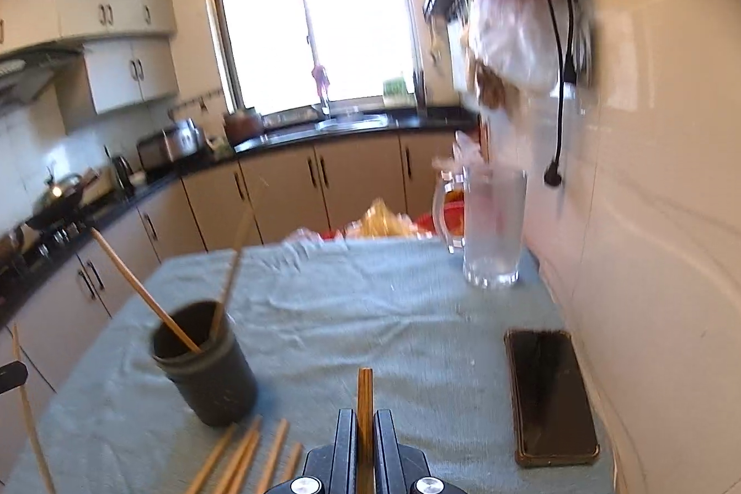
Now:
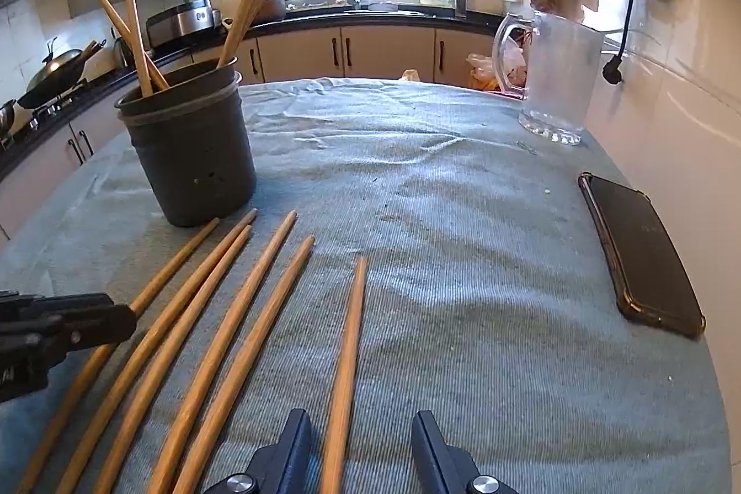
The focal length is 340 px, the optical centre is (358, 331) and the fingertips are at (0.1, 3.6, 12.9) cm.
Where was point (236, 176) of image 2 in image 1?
[243, 393]
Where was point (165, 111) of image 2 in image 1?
[190, 369]
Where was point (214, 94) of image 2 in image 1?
[220, 353]
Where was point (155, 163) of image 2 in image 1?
[187, 394]
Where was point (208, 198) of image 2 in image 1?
[226, 410]
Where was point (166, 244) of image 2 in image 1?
[202, 440]
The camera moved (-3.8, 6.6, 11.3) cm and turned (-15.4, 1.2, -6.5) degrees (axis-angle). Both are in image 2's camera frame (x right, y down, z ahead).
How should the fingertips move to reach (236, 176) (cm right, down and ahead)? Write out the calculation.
In image 1: (243, 393)
Lens distortion: too large to triangulate
Depth by eye ≈ 19.8 cm
Right of the camera ≈ -8.1 cm
Down from the camera ≈ -10.2 cm
From the fingertips = (right, down, depth) - fingertips = (-8.1, -10.2, 19.8) - (0.1, 3.6, 12.9) = (-8.2, -13.8, 6.9) cm
Would closing now pinch that exact spot? no
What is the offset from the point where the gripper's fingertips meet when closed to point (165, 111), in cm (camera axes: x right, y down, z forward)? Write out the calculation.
In image 1: (190, 369)
Lens distortion: too large to triangulate
Depth by eye ≈ 13.3 cm
Right of the camera ≈ -10.5 cm
Down from the camera ≈ -11.9 cm
From the fingertips = (right, down, depth) - fingertips = (-10.5, -11.9, 13.3) - (0.1, 3.6, 12.9) = (-10.6, -15.5, 0.4) cm
Would closing now pinch that exact spot? no
